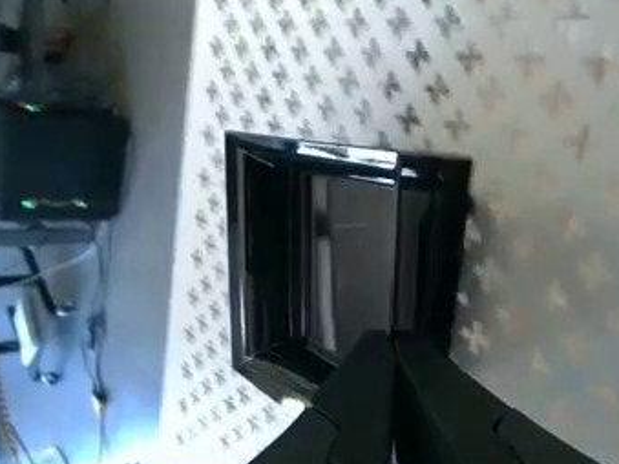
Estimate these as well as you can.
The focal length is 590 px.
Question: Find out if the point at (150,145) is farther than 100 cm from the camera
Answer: yes

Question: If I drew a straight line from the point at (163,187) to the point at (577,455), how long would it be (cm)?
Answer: 236.7

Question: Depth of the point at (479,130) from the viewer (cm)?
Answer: 13.3

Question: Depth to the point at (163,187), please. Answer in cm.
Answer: 234.5

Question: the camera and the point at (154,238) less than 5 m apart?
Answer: yes

